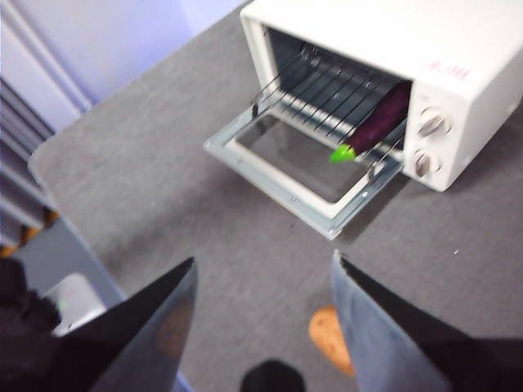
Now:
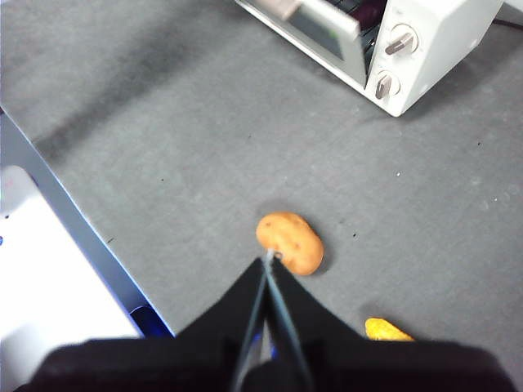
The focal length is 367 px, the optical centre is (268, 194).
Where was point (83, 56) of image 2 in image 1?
[136, 165]
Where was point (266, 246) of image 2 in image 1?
[322, 347]
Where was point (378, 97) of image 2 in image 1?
[420, 175]
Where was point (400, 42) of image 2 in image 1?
[432, 126]
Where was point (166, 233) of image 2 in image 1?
[217, 336]
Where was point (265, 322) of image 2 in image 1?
on the gripper
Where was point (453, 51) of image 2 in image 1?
[492, 121]
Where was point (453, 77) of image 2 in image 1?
[498, 142]
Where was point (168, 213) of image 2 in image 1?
[218, 313]
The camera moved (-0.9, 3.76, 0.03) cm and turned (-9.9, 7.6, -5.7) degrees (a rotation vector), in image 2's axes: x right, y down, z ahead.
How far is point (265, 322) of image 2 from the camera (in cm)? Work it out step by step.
In image 1: it moves with the camera, so can't triangulate
Depth by eye ~ 11.8 cm
